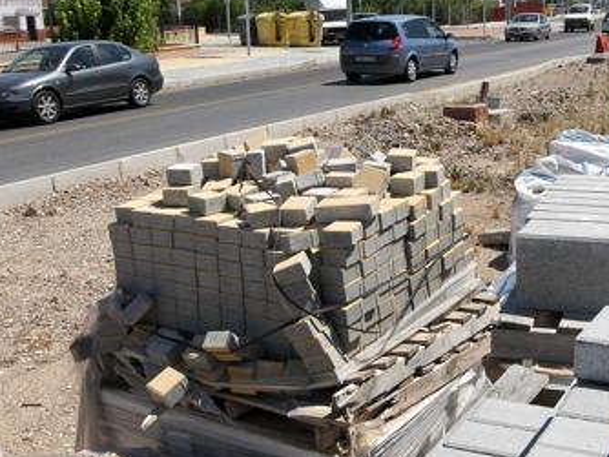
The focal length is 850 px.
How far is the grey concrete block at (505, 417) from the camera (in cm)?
378.3
